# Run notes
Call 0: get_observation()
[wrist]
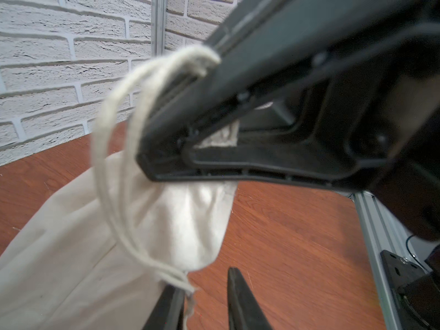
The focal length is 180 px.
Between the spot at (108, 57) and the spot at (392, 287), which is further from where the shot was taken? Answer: The spot at (108, 57)
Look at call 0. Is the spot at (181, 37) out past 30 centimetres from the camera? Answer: Yes
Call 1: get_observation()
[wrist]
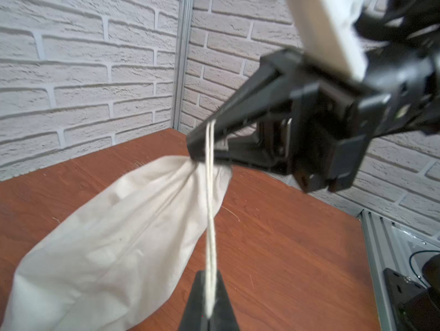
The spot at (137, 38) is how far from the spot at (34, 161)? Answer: About 39.8 centimetres
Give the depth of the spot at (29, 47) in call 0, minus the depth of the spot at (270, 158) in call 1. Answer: 18.2 centimetres
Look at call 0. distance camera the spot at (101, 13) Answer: About 42.7 centimetres
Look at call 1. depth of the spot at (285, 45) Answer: About 55.1 centimetres
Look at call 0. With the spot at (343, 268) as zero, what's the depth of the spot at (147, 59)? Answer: About 24.9 centimetres
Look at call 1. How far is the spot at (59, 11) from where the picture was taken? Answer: About 35.5 centimetres
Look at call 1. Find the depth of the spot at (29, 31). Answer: About 32.7 centimetres
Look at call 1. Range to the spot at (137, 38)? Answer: About 52.0 centimetres
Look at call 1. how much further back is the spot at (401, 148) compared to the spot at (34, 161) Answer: About 9.3 centimetres
